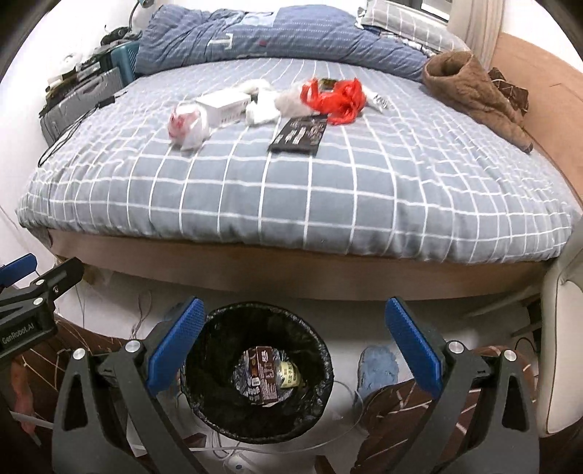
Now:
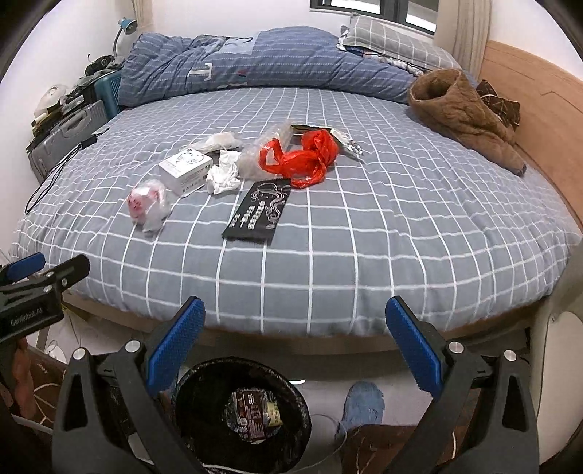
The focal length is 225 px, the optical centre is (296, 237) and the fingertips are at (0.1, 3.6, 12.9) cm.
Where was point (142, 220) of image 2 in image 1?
[180, 140]
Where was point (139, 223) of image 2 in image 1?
[177, 143]
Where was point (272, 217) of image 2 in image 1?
[315, 138]
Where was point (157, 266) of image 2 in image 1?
[196, 177]
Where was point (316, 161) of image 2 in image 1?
[348, 105]
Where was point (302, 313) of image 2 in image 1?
[348, 218]
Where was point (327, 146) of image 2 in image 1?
[358, 92]
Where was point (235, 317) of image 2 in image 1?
[278, 222]
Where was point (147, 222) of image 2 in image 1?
[187, 141]
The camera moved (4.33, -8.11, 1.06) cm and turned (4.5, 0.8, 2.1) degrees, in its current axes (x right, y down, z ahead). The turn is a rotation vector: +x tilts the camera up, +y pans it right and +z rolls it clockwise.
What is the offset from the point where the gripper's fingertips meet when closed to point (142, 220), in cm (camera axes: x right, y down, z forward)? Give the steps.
In image 1: (180, 140)
Lens distortion: too large to triangulate
Depth by eye ≈ 24.1 cm
Right of the camera ≈ -20.0 cm
Down from the camera ≈ -2.2 cm
From the fingertips = (right, down, depth) − fingertips = (-20.0, -2.2, 24.1) − (0.1, 3.6, 12.9) = (-20.1, -5.8, 11.2) cm
Between the fingers? no
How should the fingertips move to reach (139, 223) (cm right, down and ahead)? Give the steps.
In image 1: (177, 143)
Lens distortion: too large to triangulate
Depth by eye ≈ 24.8 cm
Right of the camera ≈ -21.1 cm
Down from the camera ≈ -1.9 cm
From the fingertips = (right, down, depth) − fingertips = (-21.1, -1.9, 24.8) − (0.1, 3.6, 12.9) = (-21.2, -5.5, 11.9) cm
Between the fingers? no
